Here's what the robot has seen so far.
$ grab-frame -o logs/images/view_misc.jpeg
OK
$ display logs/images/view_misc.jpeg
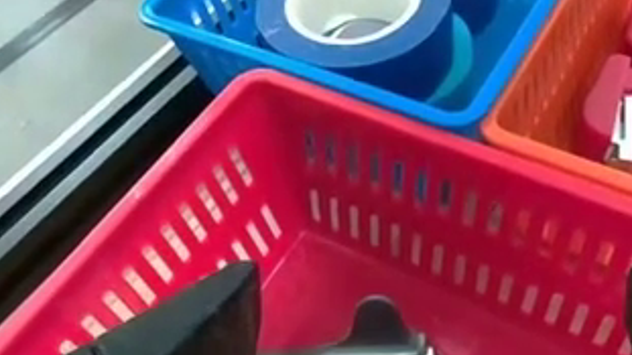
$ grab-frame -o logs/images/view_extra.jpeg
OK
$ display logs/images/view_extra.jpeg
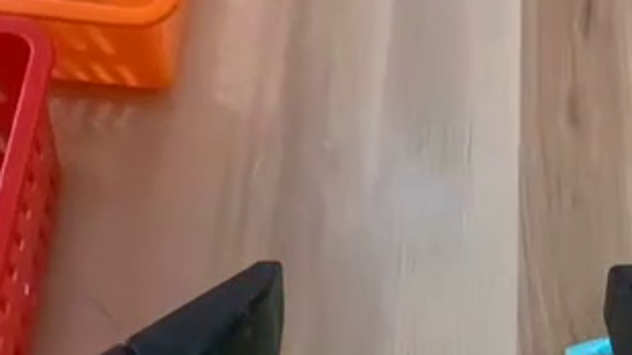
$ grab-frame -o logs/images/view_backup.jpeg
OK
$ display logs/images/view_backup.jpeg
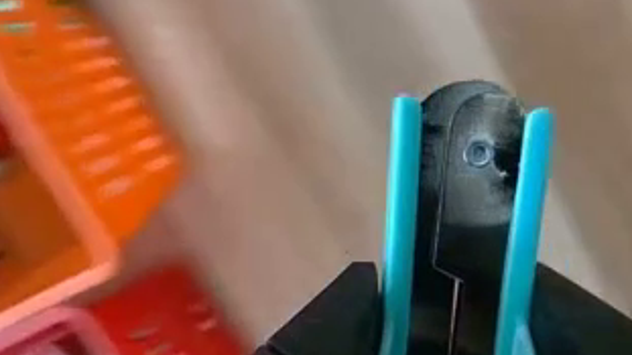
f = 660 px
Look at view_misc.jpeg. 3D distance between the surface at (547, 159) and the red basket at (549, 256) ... 26mm
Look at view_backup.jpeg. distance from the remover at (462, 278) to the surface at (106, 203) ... 119mm
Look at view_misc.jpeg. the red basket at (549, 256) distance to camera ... 160mm
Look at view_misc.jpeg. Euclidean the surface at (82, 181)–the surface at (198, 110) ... 49mm
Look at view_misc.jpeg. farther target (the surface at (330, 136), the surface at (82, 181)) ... the surface at (82, 181)
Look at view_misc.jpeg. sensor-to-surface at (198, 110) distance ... 249mm
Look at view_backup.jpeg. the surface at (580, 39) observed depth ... 161mm
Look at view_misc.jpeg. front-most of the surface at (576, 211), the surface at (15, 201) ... the surface at (576, 211)
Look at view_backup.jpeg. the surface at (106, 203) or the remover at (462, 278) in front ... the remover at (462, 278)
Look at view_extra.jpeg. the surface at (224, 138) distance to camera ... 199mm
